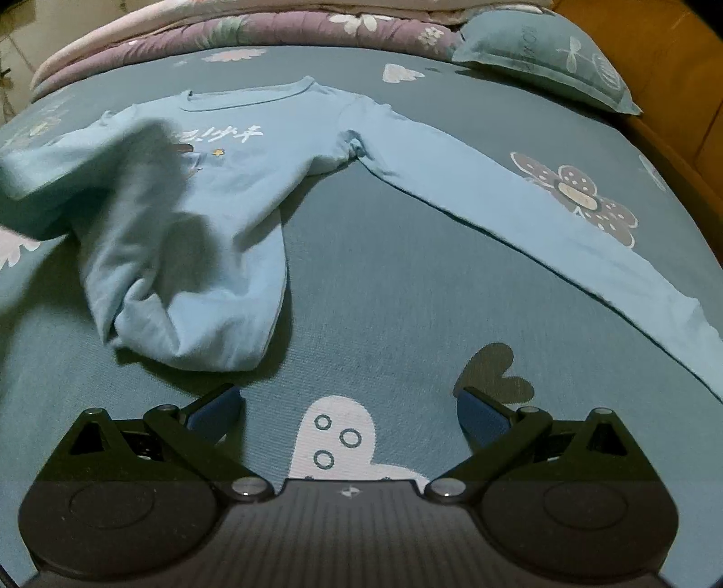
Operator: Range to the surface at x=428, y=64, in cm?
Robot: Looks like 53.2 cm.
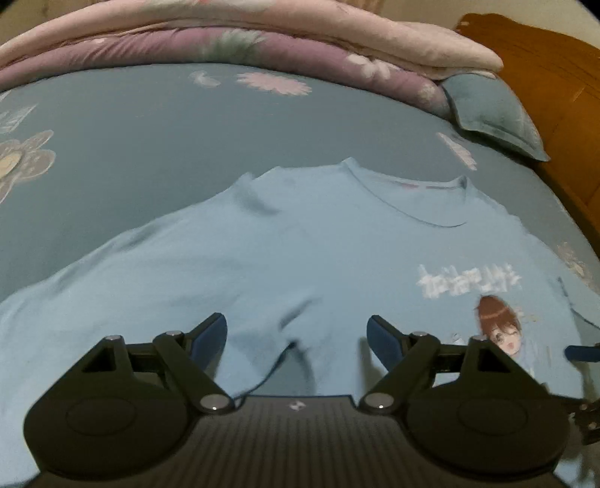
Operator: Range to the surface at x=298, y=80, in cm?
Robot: Looks like 51.9 cm.
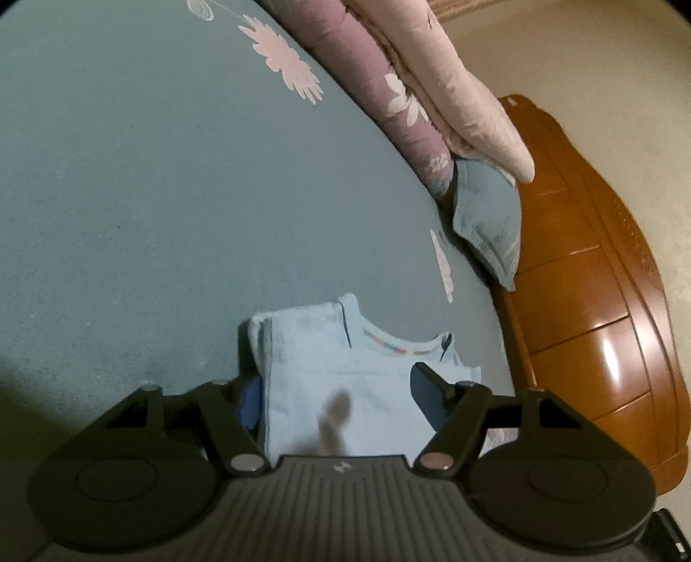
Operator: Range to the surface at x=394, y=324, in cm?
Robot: Looks like 27.7 cm.
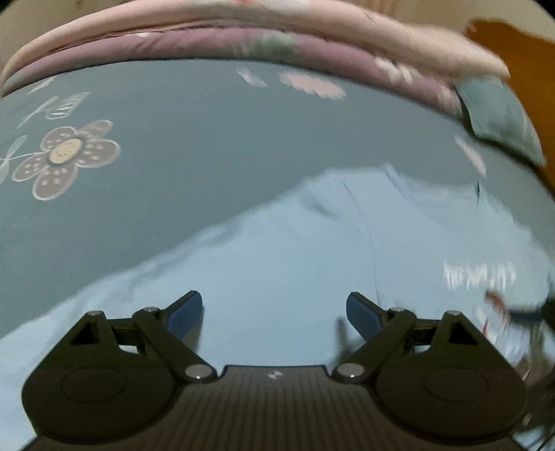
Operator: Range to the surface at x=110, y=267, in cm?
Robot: Looks like 16.7 cm.
